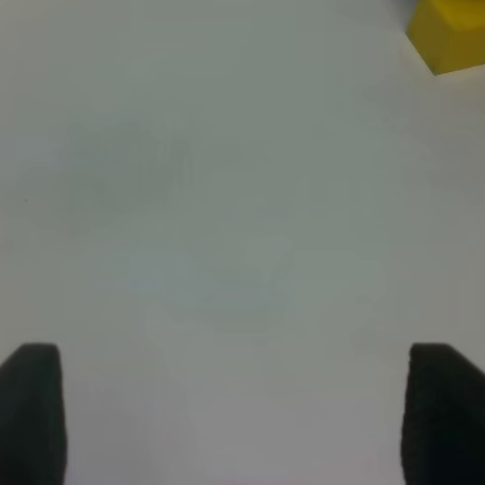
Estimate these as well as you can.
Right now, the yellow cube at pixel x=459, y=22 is 37.5 cm from the gripper tips.
